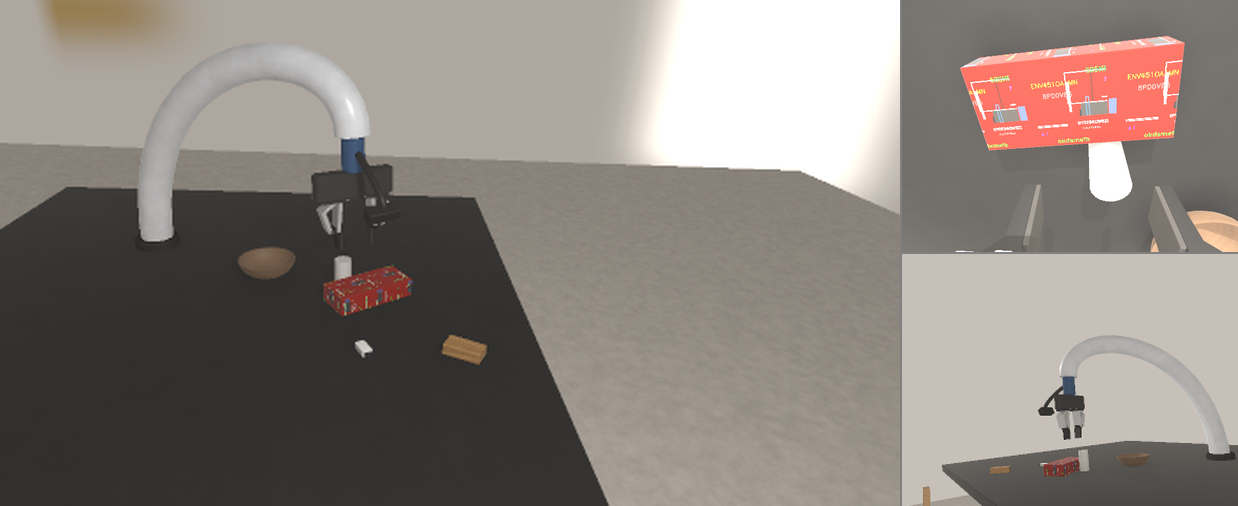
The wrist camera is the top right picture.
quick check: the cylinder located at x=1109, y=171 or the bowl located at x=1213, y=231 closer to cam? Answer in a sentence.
That's the cylinder.
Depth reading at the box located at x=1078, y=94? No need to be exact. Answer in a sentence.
The depth is 165 mm.
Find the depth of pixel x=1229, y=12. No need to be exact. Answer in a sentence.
I'd estimate 165 mm.
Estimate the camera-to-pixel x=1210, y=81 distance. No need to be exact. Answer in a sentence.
I'd say 191 mm.
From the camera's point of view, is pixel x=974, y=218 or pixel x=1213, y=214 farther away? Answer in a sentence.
It would be pixel x=974, y=218.
